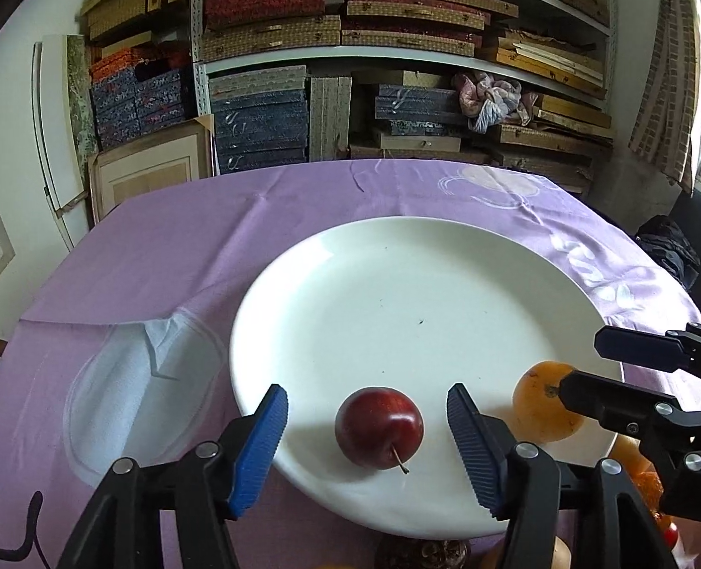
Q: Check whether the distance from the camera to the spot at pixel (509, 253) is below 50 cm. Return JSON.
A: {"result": true}
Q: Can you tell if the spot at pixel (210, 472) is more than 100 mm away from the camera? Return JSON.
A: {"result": false}
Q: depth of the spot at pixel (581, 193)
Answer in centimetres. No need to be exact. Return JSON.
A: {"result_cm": 123}
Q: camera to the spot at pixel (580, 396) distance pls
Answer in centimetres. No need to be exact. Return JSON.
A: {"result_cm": 9}
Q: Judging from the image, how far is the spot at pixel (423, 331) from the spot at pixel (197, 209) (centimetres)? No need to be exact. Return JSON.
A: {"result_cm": 38}
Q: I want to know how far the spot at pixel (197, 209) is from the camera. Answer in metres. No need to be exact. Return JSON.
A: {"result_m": 0.41}
